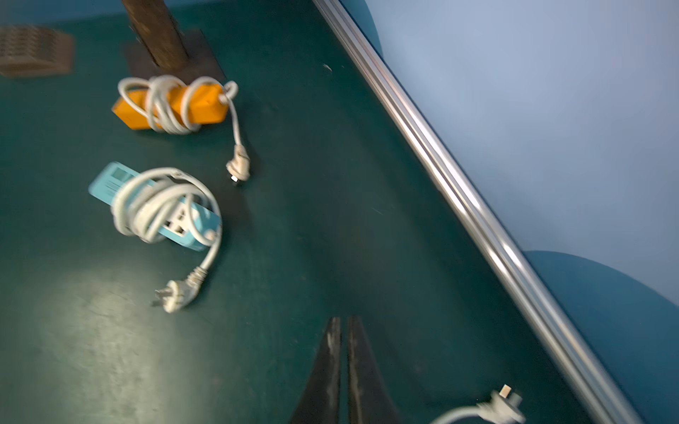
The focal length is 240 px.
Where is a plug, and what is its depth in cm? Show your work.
Location: (175, 296)
Opposite edges: (173, 280), (188, 302)
Apparent span = sqrt((188 - 173)**2 + (302 - 280)**2) = 27 px
True span ~ 3.4 cm
Distance from the camera = focal length * true span / apparent span = 240 * 3.4 / 27 = 30.2 cm
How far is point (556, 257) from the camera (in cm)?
33.0
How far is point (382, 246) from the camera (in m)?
0.398
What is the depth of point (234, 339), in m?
0.315
